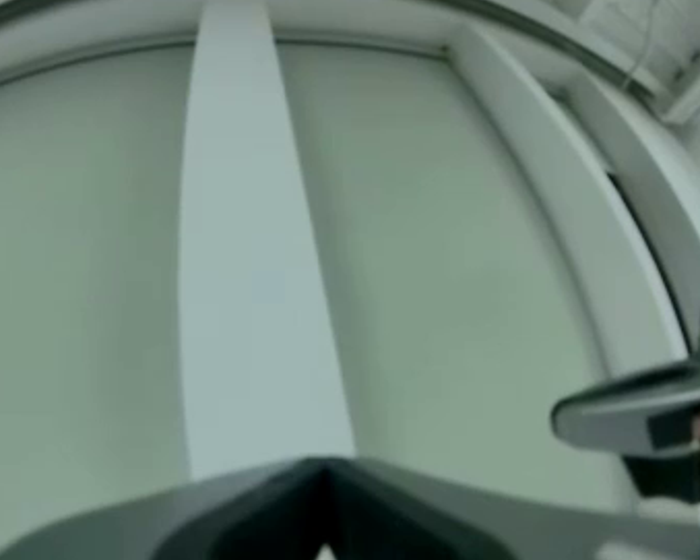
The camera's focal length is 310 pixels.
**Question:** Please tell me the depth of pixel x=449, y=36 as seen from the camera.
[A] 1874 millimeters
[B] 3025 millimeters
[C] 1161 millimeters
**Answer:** C

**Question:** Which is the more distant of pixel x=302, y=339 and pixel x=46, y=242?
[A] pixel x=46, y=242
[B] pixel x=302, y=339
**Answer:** A

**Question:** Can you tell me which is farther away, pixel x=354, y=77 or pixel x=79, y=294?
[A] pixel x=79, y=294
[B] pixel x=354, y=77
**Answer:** B

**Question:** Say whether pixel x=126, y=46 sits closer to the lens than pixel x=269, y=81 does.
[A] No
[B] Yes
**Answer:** A

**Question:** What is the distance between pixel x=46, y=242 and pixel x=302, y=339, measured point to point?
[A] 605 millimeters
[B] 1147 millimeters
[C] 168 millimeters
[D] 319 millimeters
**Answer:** A

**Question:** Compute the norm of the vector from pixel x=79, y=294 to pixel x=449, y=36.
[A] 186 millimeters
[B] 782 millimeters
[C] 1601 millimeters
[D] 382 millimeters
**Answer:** C

